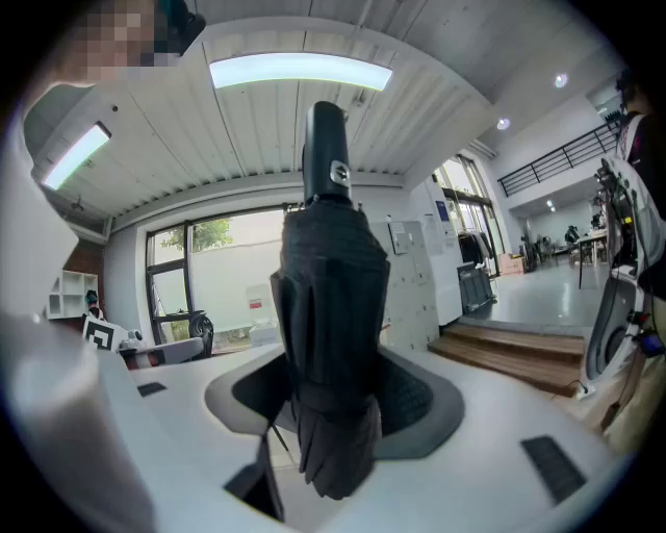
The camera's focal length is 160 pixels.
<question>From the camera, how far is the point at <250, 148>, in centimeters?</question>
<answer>145.5 centimeters, roughly.</answer>
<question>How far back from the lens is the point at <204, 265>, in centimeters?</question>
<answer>199.2 centimeters or so.</answer>
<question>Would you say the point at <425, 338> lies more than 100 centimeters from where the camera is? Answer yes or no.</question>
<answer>yes</answer>
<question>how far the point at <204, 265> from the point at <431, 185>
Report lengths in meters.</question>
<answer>About 4.596 meters, straight-line.</answer>
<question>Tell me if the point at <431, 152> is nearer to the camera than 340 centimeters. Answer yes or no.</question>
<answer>yes</answer>
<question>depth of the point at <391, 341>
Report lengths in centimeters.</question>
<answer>Roughly 177.5 centimeters.</answer>
